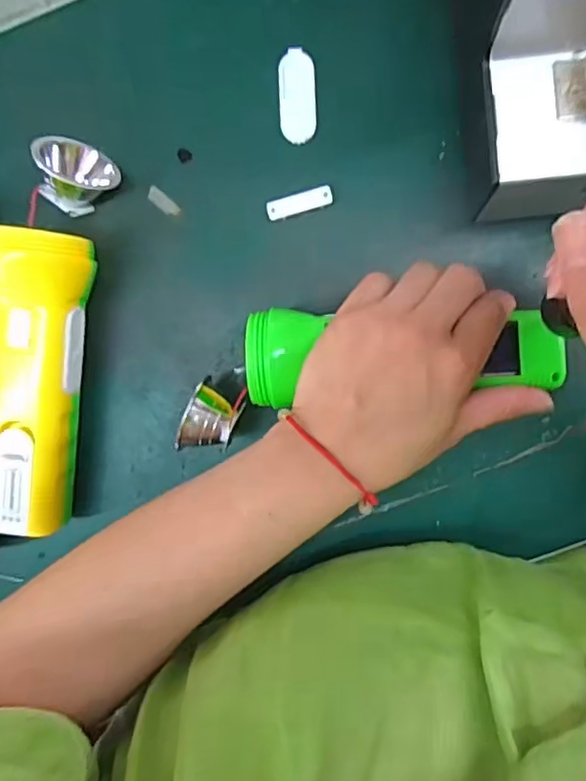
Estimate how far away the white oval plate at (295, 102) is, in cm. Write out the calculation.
Edges: (295, 47), (299, 146)
Actual size ≈ 5.7 cm
Size in the image = √((299 − 295)² + (146 − 47)²) = 99 px
Focal length ≈ 590 px
Distance from the camera = focal length × actual size / size in the image = 590 × 5.7 / 99 = 34.0 cm
